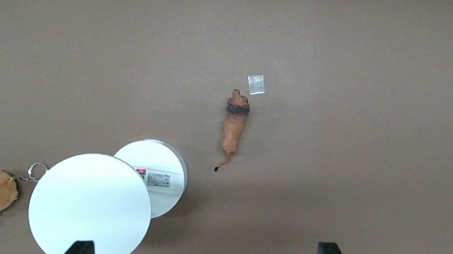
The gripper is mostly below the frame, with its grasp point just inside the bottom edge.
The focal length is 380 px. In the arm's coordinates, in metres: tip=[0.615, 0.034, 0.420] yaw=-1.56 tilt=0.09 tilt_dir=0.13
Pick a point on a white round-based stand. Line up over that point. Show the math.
White round-based stand: at (90, 197)
Spot straight below the gripper: (228, 150)
Gap right in the picture ≈ -0.133 m
Gap up in the picture ≈ -0.024 m
Picture right, in the arm's axes = (cos(yaw), sin(yaw)) = (cos(-1.56), sin(-1.56)) = (0.011, -1.000)
Picture up, in the arm's axes = (-sin(yaw), cos(yaw)) = (1.000, 0.011)
Move = gap right * picture right + gap up * picture up = -0.133 * (0.011, -1.000) + (-0.024) * (1.000, 0.011) = (-0.025, 0.133) m
Goal = tip + move = (0.615, 0.034) + (-0.025, 0.133) = (0.590, 0.167) m
Distance to move = sqrt((-0.025)^2 + 0.133^2) = 0.135 m
Already lined up (within 0.02 m)? 0.135 >= 0.02, so no
